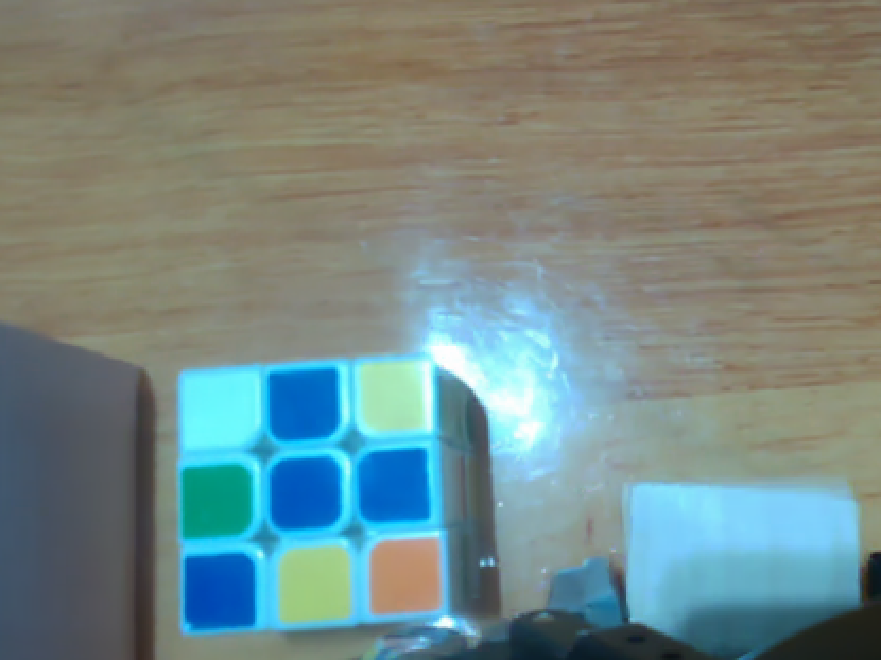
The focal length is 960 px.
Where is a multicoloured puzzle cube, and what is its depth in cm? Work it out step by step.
Location: (325, 474)
Opposite edges: (319, 362), (331, 627)
Span in the image = sqrt((331 - 319)^2 + (627 - 362)^2) = 265 px
Physical span: about 5.5 cm
Distance = focal length * physical span / span in the image = 960 * 5.5 / 265 = 19.9 cm
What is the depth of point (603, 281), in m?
0.263
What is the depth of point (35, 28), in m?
0.279
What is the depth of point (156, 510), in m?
0.258
